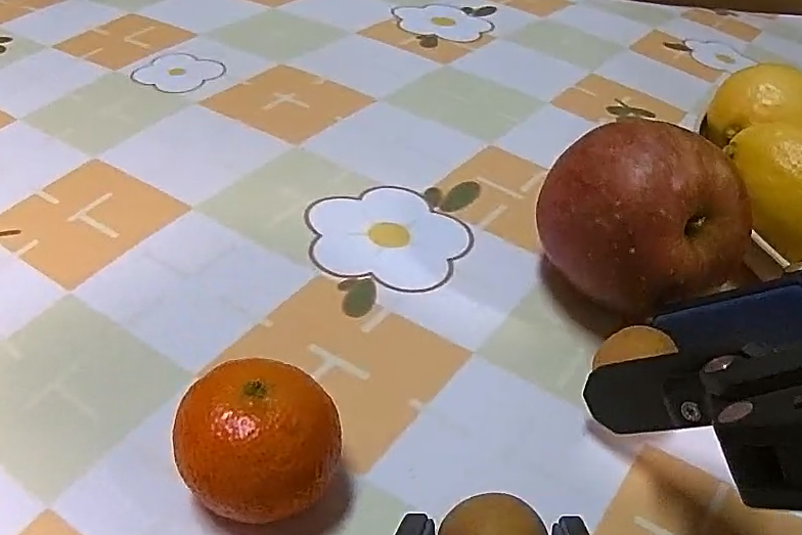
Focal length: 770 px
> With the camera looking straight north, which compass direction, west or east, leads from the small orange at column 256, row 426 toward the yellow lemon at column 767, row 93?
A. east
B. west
A
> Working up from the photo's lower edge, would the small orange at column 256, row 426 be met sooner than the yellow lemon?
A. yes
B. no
A
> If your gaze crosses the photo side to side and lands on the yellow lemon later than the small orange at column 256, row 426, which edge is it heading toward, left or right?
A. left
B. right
B
